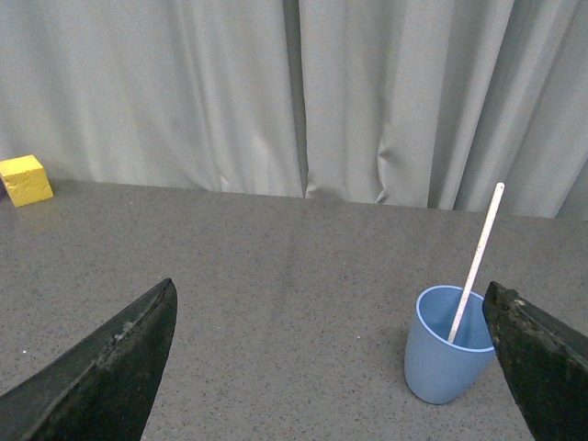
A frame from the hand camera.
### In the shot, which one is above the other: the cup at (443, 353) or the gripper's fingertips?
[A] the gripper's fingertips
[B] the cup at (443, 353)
A

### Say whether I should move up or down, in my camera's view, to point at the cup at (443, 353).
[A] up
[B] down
B

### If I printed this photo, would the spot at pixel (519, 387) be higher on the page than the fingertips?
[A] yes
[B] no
B

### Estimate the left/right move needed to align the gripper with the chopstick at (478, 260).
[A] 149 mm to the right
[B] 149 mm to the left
A

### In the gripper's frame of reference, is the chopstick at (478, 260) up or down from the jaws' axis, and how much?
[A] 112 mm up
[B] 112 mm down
B

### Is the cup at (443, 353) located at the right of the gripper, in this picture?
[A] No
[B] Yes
B

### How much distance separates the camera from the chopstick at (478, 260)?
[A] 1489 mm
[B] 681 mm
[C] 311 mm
C

